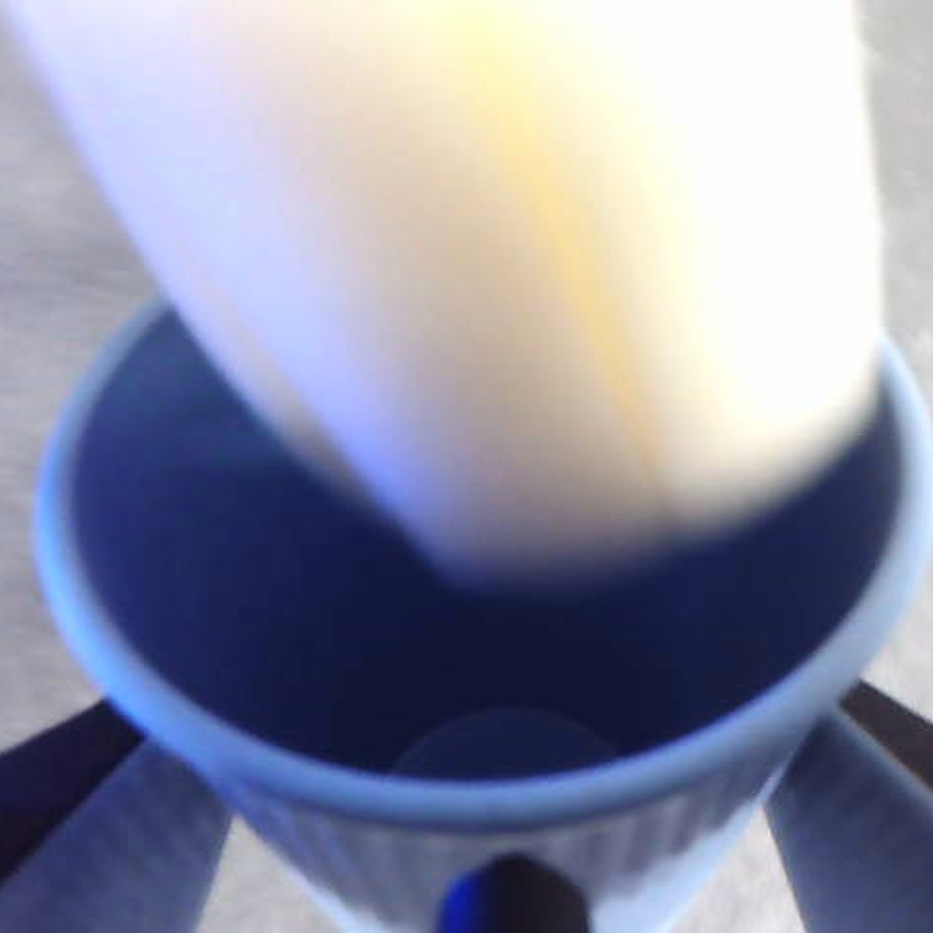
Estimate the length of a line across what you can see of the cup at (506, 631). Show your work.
Physical size ≈ 6.0 cm
Edge pixels: (50, 606), (873, 652)
Apparent size = √((873 - 50)² + (652 - 606)²) = 824 px
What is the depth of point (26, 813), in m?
0.069
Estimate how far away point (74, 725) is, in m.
0.084
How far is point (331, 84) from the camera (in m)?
0.110
